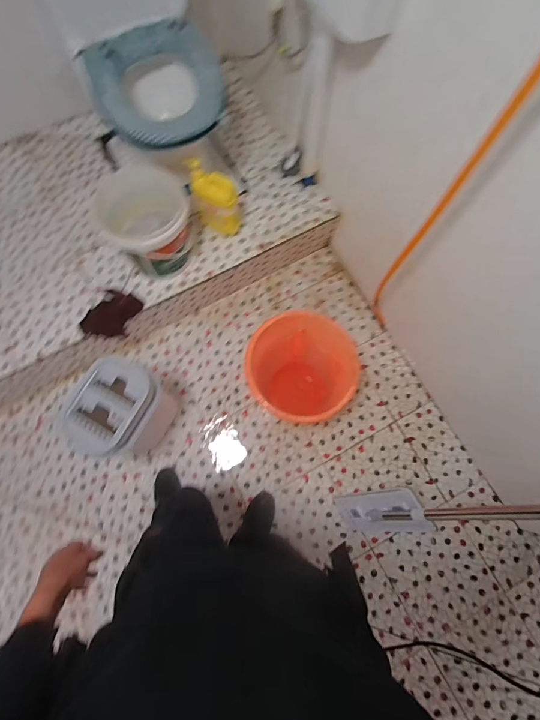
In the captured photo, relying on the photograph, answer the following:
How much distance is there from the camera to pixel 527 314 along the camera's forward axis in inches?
46.91

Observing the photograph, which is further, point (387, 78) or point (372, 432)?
point (372, 432)

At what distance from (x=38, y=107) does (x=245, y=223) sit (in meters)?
0.927

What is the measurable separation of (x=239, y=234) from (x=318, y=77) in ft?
1.668

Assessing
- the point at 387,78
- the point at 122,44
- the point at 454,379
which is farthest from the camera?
the point at 454,379

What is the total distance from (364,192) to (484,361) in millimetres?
738

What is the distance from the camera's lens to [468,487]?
1.295 metres

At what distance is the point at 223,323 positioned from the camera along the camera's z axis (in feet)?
4.628

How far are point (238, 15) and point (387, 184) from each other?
0.931 meters

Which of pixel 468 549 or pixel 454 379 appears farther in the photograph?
pixel 454 379

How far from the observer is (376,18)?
0.749 metres

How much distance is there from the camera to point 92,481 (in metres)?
1.241

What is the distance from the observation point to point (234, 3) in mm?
1264

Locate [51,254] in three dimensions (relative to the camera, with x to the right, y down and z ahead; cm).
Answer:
(-77.2, -37.5, 124.0)

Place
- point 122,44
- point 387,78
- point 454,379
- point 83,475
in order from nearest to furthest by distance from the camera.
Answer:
point 387,78 → point 122,44 → point 83,475 → point 454,379

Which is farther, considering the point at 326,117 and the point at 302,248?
the point at 302,248

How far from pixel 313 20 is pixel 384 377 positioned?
1089 mm

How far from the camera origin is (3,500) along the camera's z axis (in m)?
1.210

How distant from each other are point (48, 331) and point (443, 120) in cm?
123.5

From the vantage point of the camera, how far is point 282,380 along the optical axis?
3.828 ft

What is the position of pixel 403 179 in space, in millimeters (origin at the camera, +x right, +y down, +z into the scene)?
(358, -489, 974)

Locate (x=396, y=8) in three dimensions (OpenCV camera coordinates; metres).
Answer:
(0.253, -0.707, 0.710)

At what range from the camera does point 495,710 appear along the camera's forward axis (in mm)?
1144
